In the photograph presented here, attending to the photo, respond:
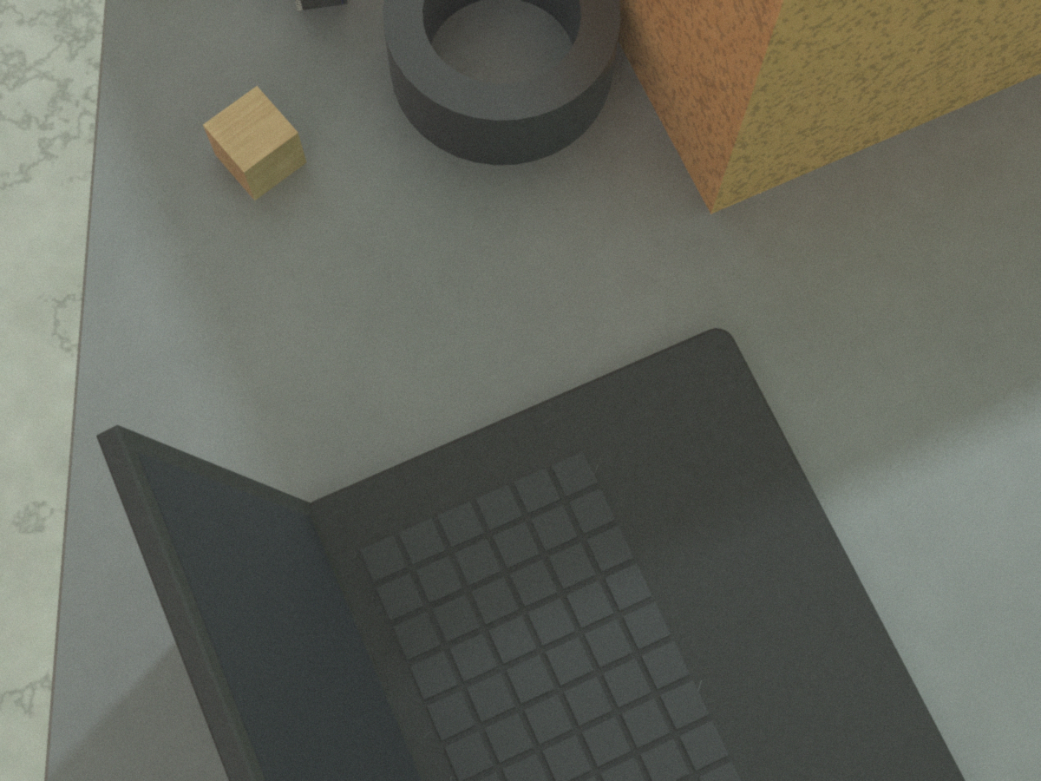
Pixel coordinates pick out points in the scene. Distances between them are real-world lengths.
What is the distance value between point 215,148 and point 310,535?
205mm

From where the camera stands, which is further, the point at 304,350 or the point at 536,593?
the point at 304,350

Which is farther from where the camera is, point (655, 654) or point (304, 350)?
point (304, 350)

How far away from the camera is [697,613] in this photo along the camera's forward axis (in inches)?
25.76

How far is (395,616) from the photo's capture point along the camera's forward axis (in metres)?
0.651

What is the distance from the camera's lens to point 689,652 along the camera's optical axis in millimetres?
649

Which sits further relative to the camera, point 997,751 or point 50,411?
point 50,411

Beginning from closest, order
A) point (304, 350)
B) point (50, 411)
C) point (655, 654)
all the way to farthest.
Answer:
point (655, 654)
point (304, 350)
point (50, 411)

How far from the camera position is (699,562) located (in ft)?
2.169

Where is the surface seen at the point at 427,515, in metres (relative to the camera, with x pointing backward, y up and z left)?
(-0.665, -0.057, 0.042)

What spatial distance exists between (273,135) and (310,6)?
0.093 metres

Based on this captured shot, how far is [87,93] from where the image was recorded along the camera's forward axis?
5.401 ft

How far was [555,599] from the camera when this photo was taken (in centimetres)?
65.5

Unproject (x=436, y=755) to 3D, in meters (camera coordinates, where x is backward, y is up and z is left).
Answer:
(-0.635, -0.158, 0.036)

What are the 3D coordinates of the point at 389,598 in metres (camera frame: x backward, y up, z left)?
(-0.653, -0.093, 0.058)

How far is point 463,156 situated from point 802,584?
0.265m

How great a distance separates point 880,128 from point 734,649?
0.873 ft

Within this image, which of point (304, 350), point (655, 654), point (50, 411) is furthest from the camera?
point (50, 411)

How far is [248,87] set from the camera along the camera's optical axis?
0.741m

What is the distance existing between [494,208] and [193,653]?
0.330 m

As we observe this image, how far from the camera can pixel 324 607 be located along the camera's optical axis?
60.6 cm

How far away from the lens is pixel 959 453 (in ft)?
2.264

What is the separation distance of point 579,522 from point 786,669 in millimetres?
112
